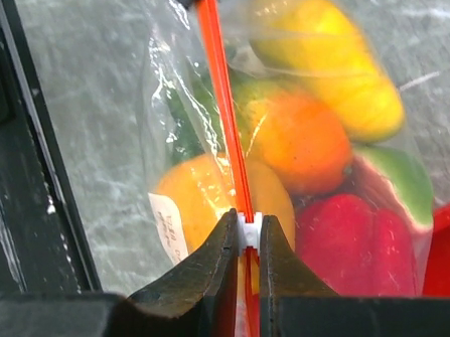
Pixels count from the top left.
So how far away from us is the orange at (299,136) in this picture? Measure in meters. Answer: Roughly 0.195 m.
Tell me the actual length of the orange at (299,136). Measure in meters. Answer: Roughly 0.069 m.
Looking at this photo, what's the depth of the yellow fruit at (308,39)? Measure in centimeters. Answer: Roughly 22.3 cm.
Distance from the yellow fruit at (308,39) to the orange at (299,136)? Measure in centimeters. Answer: Roughly 6.5 cm.
